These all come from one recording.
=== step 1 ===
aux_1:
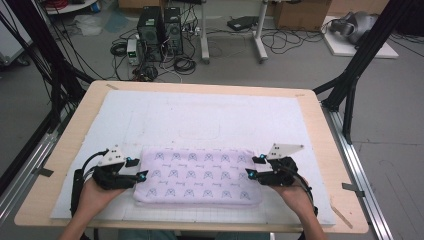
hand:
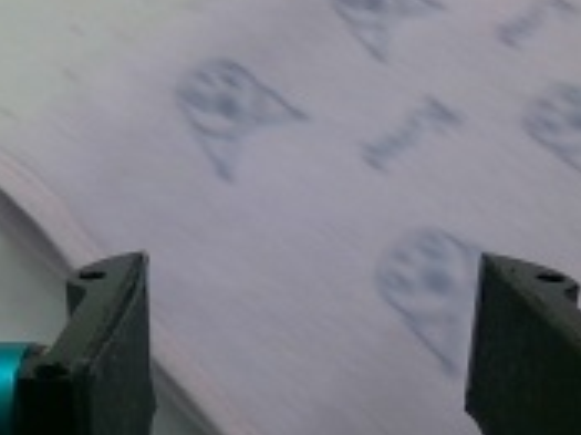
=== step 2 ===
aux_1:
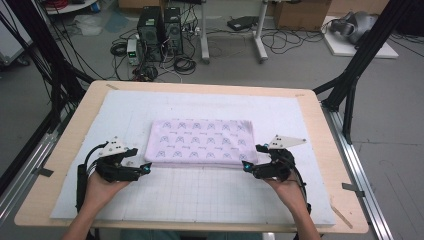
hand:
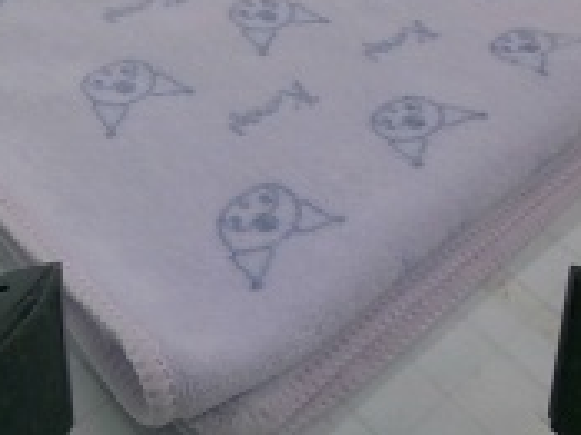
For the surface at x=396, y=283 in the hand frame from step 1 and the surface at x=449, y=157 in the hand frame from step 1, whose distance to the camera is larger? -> The surface at x=449, y=157 in the hand frame from step 1 is more distant.
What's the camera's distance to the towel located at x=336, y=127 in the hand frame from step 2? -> Roughly 197mm.
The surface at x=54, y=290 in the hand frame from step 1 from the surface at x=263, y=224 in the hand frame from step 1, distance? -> They're about 47mm apart.
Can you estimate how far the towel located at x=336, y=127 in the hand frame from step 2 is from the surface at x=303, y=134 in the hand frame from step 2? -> My estimate is 10mm.
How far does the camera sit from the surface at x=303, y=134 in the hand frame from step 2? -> The surface at x=303, y=134 in the hand frame from step 2 sits about 193mm away.
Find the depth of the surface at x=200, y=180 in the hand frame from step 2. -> Somewhere near 178mm.
